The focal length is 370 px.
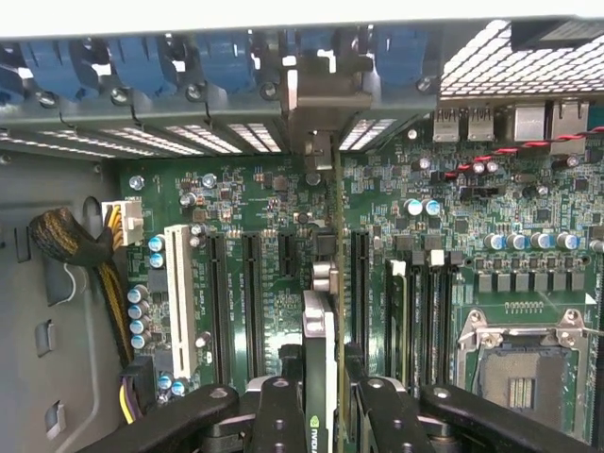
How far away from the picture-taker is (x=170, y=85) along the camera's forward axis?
0.093 meters

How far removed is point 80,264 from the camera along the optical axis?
0.507 ft

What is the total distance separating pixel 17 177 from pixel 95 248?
0.131 feet

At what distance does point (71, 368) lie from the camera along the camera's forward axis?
0.178 m

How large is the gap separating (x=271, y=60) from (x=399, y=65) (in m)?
0.033

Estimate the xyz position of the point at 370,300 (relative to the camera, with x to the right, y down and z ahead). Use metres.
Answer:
(0.040, 0.040, 0.216)

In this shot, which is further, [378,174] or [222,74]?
[378,174]

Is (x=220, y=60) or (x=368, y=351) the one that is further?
(x=368, y=351)

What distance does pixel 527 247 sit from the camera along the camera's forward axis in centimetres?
21.1

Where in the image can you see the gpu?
(320, 341)

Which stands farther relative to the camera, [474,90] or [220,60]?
[474,90]

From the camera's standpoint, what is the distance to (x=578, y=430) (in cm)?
22.1

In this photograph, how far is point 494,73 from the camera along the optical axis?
5.41 inches

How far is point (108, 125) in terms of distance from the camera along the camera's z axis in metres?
0.111

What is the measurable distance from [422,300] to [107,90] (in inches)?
7.27

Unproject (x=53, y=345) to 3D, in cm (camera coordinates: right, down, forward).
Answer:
(-11.2, 5.2, 16.6)

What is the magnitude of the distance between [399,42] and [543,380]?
22.4cm

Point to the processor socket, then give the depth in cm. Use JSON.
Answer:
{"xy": [514, 369], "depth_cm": 21.7}

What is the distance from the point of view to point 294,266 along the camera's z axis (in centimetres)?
21.2
